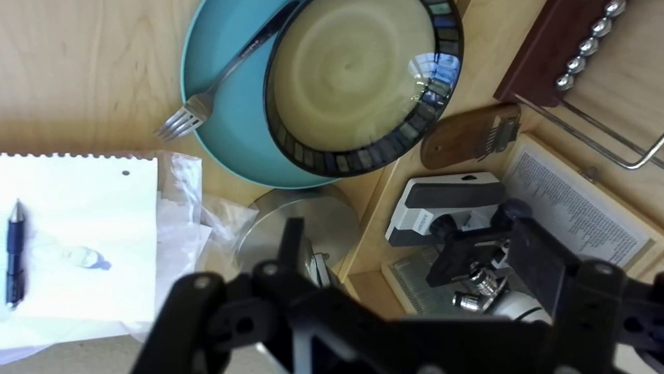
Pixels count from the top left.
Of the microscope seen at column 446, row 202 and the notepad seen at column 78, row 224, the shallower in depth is the notepad.
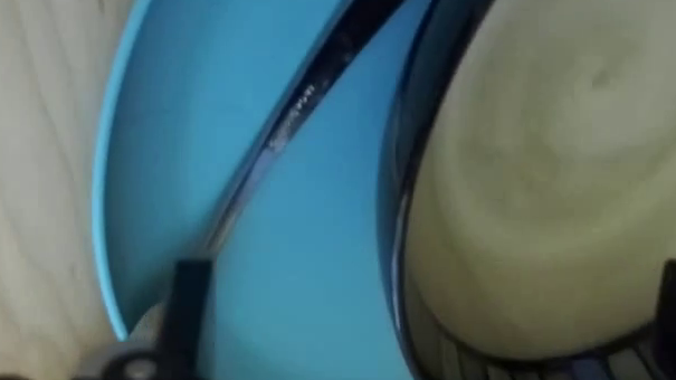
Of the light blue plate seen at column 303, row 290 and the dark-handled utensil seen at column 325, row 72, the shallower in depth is the dark-handled utensil.
